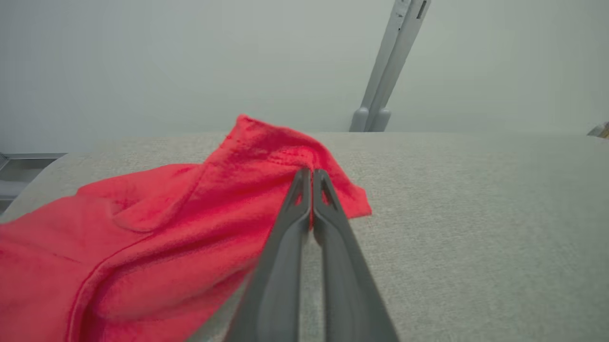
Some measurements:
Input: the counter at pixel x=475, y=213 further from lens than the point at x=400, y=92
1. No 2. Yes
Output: 1. No
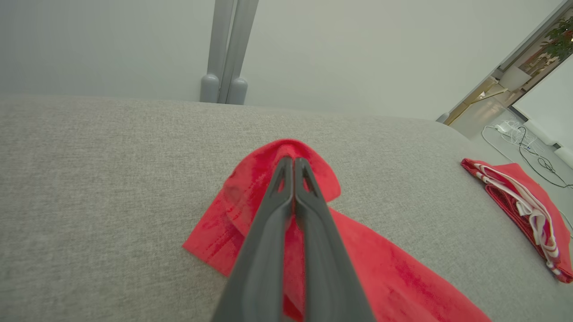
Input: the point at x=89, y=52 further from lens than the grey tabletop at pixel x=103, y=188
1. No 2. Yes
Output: 2. Yes
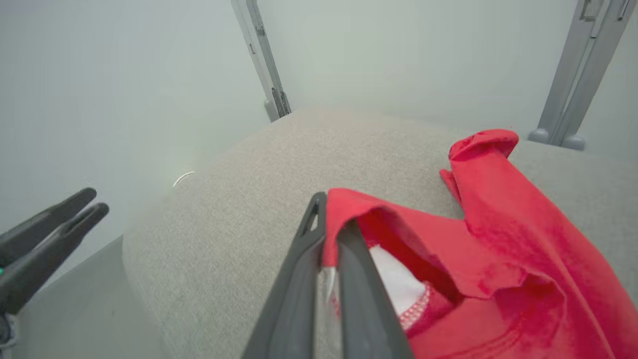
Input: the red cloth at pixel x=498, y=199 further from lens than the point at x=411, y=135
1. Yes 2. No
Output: 2. No
